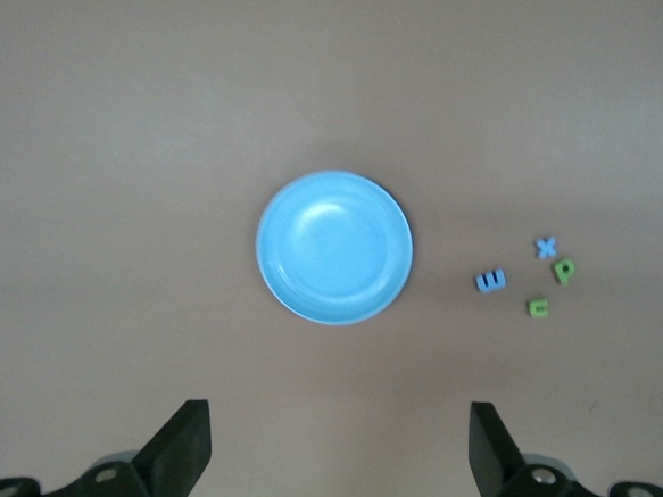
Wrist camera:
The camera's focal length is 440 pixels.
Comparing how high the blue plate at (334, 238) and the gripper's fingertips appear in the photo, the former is higher.
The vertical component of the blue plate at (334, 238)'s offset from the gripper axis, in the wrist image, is 5.5 cm up.
